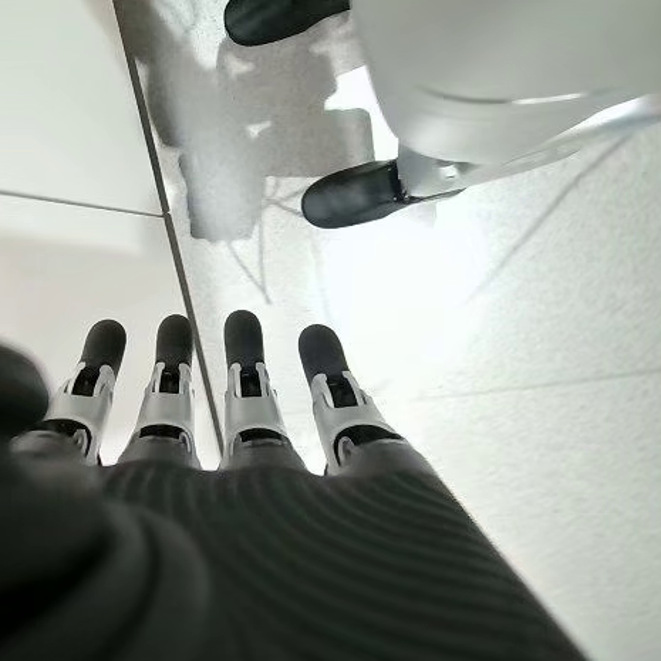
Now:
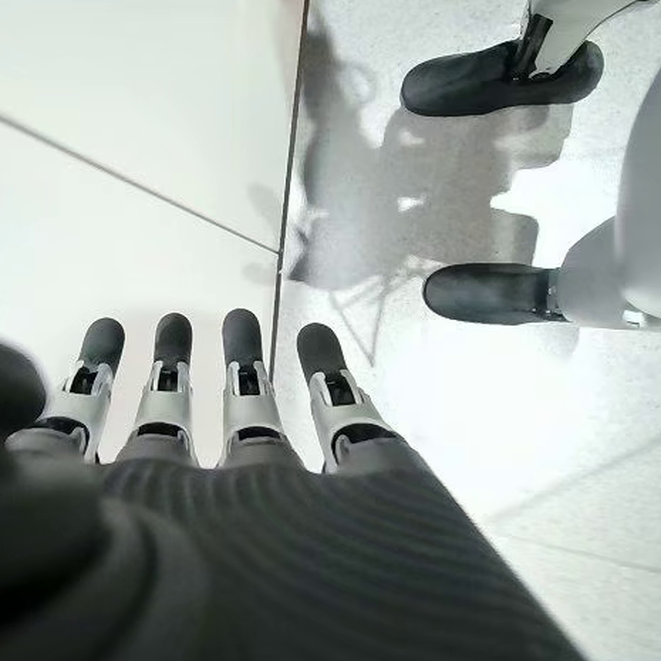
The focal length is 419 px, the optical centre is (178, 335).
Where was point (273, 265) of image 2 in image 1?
[165, 228]
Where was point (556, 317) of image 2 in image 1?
[414, 199]
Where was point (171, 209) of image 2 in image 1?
[35, 205]
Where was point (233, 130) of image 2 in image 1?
[74, 106]
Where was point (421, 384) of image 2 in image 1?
[324, 294]
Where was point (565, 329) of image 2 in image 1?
[424, 207]
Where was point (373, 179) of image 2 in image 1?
[227, 119]
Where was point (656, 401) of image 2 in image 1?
[513, 245]
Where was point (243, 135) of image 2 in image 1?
[87, 109]
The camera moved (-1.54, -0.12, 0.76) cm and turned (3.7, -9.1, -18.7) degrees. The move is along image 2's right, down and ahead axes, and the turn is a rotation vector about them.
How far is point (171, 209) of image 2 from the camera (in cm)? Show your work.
Same point in image 1: (35, 205)
Lens distortion: small
Corrected for the turn = (35, 205) rotated by (-3.7, 9.1, 18.7) degrees = (149, 211)
Parallax in x = 149 - 171 = -22 px
Pixels from centre = 149 - 178 = -29 px
Depth = (focal length * move right - pixels from centre * move ahead) / parallax = (419 * (-1.54) - (-29) * 0.76) / (-22) = (-645.26 - (-22.04)) / (-22) = -623.22 / (-22) = 28.3 cm
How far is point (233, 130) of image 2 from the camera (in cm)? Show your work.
Same point in image 1: (74, 106)
Lens distortion: small
Corrected for the turn = (74, 106) rotated by (-3.7, 9.1, 18.7) degrees = (214, 133)
Parallax in x = 214 - 233 = -19 px
Pixels from centre = 214 - 178 = 36 px
Depth = (focal length * move right - pixels from centre * move ahead) / parallax = (419 * (-1.54) - 36 * 0.76) / (-19) = (-645.26 - 27.36) / (-19) = -672.62 / (-19) = 35.4 cm
